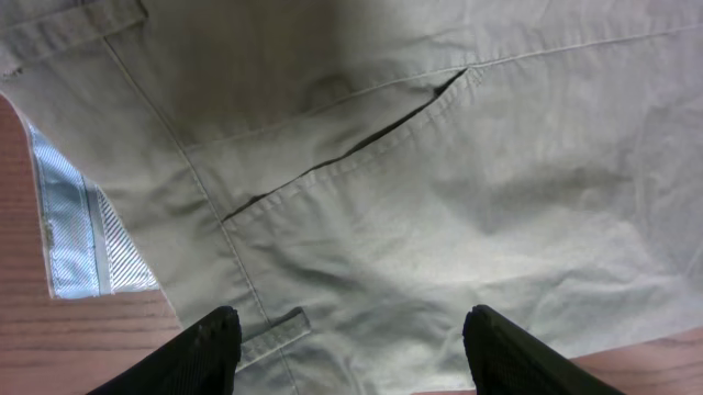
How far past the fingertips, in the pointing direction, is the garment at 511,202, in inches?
5 inches.
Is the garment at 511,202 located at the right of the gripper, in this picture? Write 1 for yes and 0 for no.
1
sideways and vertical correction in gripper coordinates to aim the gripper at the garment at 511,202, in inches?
Right: 4 inches and down: 1 inch.
